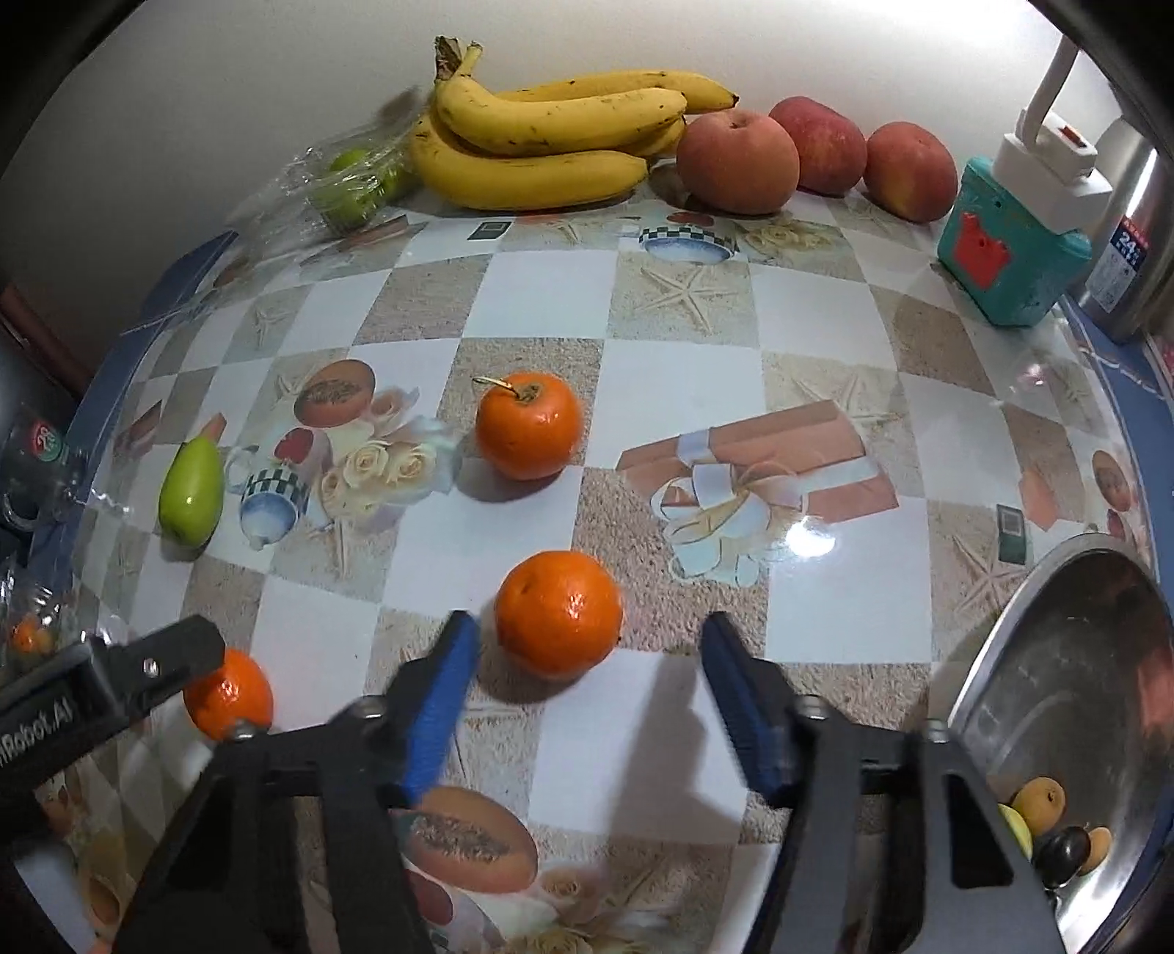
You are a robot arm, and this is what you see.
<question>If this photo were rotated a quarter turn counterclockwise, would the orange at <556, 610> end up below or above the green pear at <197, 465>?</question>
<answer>Above.</answer>
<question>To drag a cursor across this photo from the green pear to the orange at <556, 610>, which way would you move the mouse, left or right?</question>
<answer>Right.</answer>
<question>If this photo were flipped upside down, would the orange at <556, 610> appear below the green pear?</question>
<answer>No.</answer>
